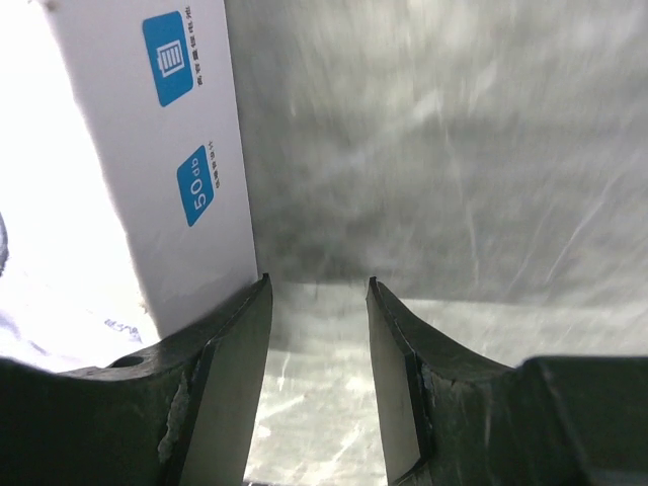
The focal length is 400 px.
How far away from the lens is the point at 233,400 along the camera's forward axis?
9.7 centimetres

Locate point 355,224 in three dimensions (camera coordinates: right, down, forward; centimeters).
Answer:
(0.8, -0.6, 13.6)

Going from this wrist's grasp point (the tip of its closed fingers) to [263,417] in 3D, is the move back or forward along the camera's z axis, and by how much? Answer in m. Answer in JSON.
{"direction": "forward", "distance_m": 0.075}

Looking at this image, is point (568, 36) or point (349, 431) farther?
point (349, 431)

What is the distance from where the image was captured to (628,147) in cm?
10.6

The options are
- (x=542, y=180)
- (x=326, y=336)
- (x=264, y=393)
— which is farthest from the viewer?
(x=264, y=393)

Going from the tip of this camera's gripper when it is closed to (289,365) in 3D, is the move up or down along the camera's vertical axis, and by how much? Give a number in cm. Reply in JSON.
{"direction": "down", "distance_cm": 4.1}

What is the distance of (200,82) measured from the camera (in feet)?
0.334

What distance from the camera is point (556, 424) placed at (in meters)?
0.031

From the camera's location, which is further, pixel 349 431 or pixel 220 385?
pixel 349 431

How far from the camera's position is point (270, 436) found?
23.6 centimetres

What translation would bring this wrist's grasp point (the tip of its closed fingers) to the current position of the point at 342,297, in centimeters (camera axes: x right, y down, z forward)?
(1.0, 0.4, 0.8)

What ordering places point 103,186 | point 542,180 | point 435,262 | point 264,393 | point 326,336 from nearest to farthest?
1. point 103,186
2. point 542,180
3. point 435,262
4. point 326,336
5. point 264,393

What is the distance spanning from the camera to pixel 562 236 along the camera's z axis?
125mm

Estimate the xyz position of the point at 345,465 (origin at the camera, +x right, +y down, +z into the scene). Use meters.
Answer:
(0.009, 0.137, 0.241)

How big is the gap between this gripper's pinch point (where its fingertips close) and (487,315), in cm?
6.5

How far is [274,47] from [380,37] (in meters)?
0.028

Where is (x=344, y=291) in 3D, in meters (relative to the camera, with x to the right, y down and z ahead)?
(0.005, 0.019, 0.155)

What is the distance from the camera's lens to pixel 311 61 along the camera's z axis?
0.107 meters

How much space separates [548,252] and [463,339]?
0.165 feet

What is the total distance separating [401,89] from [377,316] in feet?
0.210

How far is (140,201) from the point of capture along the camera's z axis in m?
0.091

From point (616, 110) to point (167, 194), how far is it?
4.56 inches

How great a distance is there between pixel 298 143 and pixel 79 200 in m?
0.061

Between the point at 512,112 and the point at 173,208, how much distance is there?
0.093 meters

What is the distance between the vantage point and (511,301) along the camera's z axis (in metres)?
0.144

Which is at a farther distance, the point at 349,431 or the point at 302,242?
the point at 349,431
